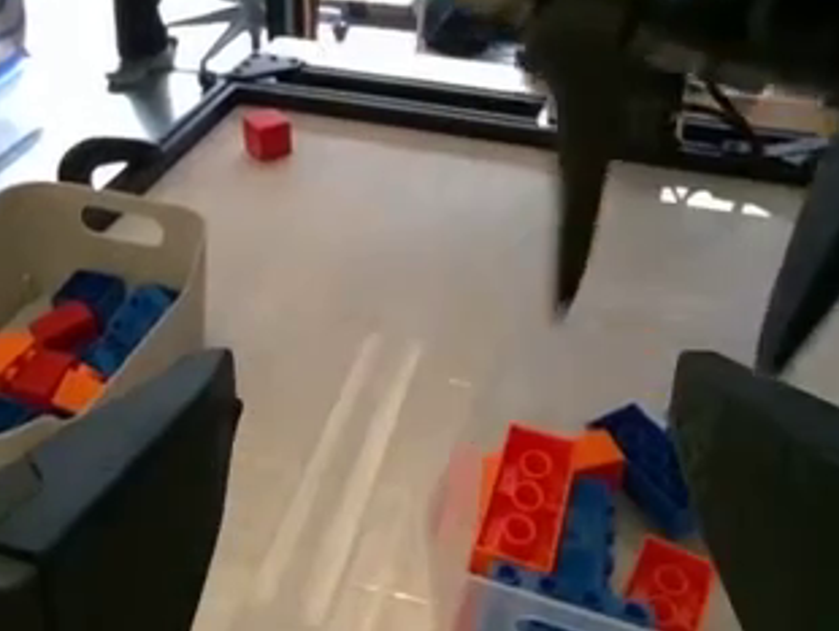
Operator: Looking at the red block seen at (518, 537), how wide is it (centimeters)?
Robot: About 3.1 cm across.
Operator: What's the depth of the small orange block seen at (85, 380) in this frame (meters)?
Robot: It's 0.445 m away.
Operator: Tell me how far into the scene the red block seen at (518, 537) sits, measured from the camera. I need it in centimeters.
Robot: Maybe 36.3 cm.
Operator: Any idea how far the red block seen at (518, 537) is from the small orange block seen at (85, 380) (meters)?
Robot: Around 0.227 m.
